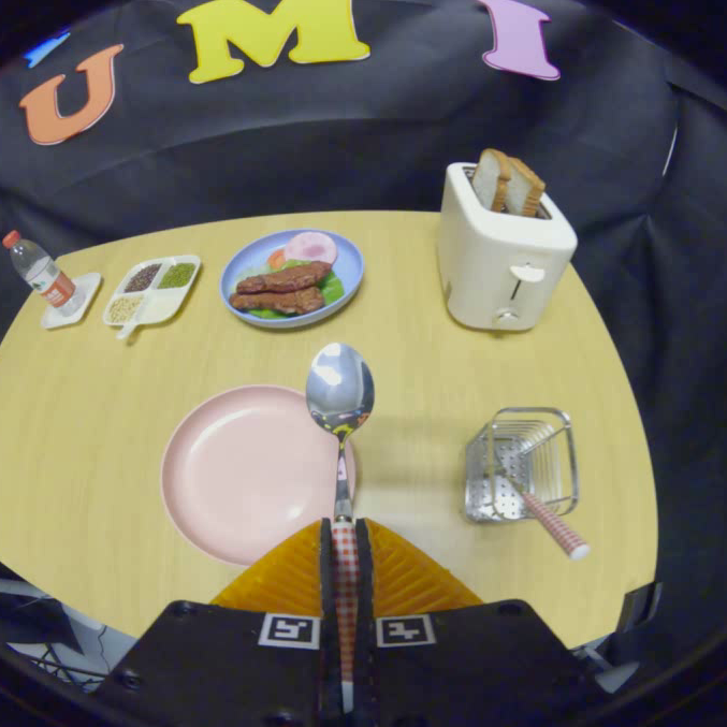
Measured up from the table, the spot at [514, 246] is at 16.0cm.
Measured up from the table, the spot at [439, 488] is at 0.0cm.
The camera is 34.6cm above the table.
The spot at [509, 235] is 16.8cm above the table.
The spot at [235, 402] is 1.8cm above the table.
